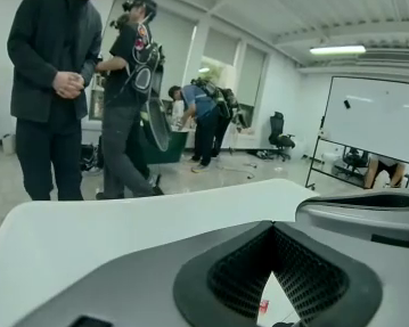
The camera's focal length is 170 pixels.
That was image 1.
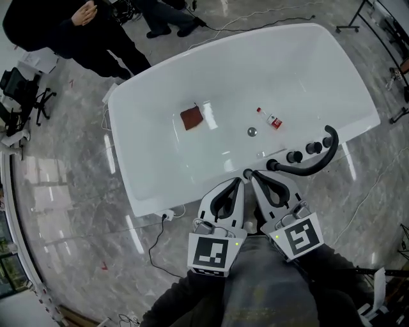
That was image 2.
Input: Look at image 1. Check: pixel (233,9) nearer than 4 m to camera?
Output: Yes.
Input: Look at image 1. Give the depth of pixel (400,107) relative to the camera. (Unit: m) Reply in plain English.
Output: 0.93 m, roughly.
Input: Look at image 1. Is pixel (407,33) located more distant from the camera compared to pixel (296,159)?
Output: No.
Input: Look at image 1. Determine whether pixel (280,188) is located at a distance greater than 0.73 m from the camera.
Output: Yes.
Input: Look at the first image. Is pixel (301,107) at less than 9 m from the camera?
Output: Yes.
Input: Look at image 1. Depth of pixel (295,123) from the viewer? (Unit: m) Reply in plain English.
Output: The depth is 4.15 m.
